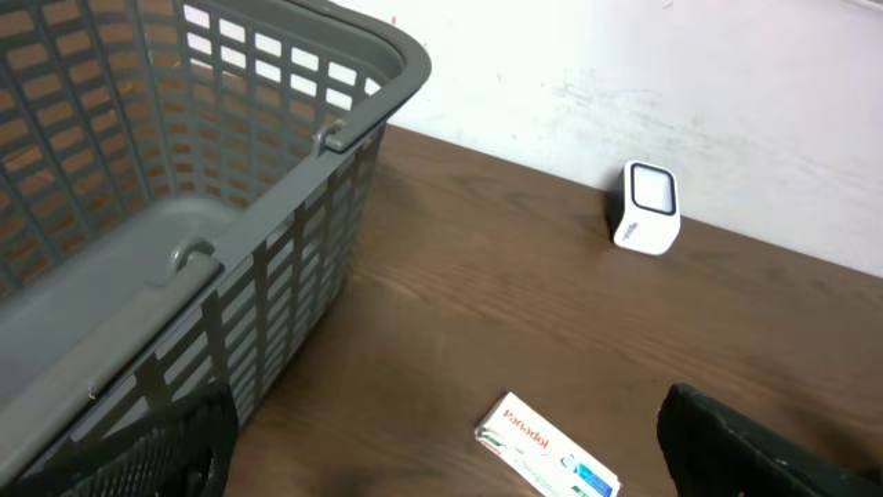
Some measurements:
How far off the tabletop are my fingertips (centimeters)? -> 32.0 cm.
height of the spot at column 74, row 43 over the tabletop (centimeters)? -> 21.0 cm.
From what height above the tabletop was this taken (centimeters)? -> 41.0 cm.
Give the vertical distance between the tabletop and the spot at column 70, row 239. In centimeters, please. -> 5.6 cm.
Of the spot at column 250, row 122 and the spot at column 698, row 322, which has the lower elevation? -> The spot at column 698, row 322.
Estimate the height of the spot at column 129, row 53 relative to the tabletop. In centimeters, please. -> 19.3 cm.
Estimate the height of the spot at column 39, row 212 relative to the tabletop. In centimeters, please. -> 9.8 cm.
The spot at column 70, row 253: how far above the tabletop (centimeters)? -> 4.2 cm.
